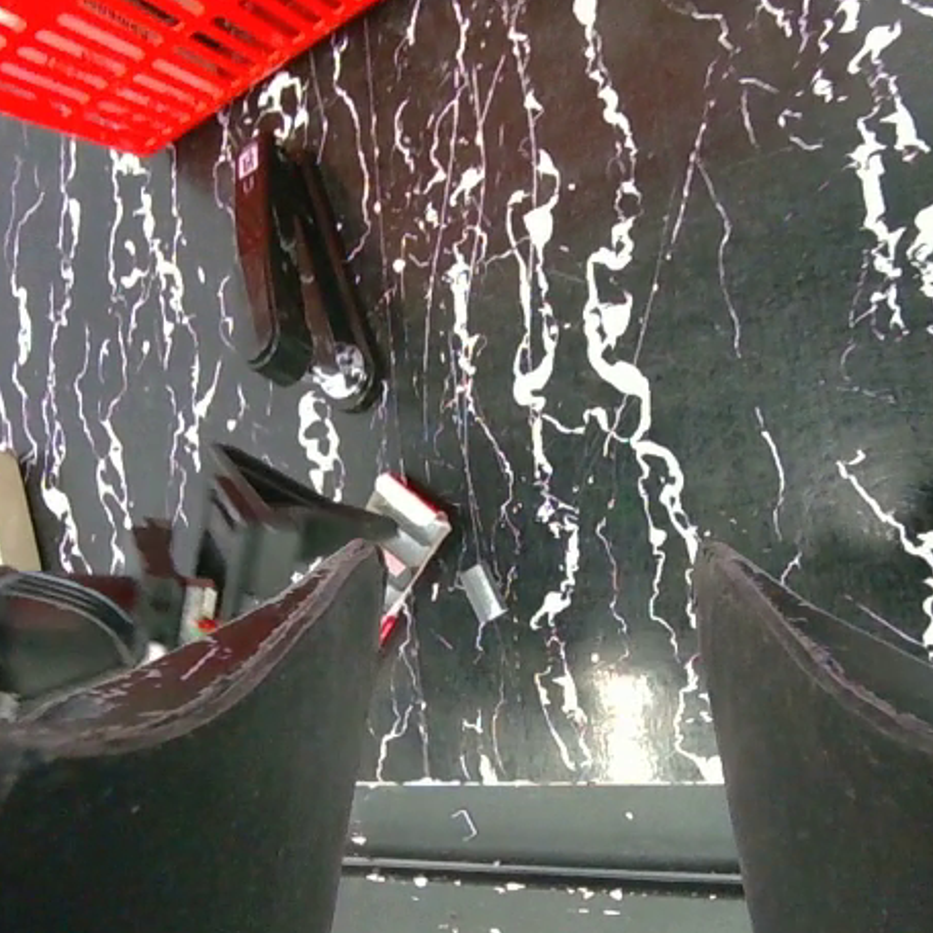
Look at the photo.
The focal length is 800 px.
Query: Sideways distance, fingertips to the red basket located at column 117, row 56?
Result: 216mm to the left
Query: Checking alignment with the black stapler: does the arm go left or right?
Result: left
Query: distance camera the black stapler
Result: 393mm
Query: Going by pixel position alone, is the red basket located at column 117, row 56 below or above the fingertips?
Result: above
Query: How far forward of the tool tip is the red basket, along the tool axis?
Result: 337mm
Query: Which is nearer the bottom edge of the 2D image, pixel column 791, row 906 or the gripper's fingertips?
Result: pixel column 791, row 906
